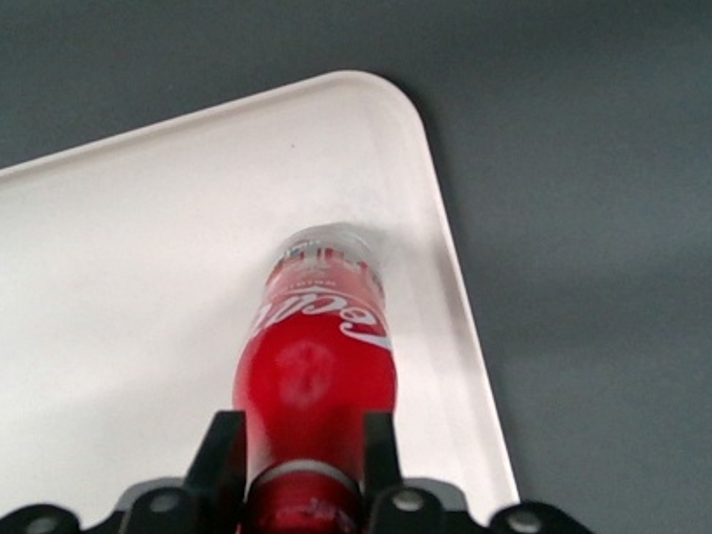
The bottle at (313, 365) appears at a camera distance of 7 inches.
Of the spot at pixel (499, 274) and the spot at pixel (232, 494), the one farther from the camera is the spot at pixel (499, 274).
From the lens, the spot at pixel (63, 454) is about 14 inches away.
The depth of the spot at pixel (383, 147) is 12 inches.
Of the spot at pixel (348, 433) and the spot at pixel (105, 424), the more remote from the camera is the spot at pixel (105, 424).
In the real scene, the bottle at (313, 365) and the cream tray at (34, 321) are separated by 8 inches, point to point.
Relative to the camera, the cream tray at (34, 321) sits at a depth of 13 inches.
The spot at pixel (372, 355) appears at a camera distance of 8 inches.
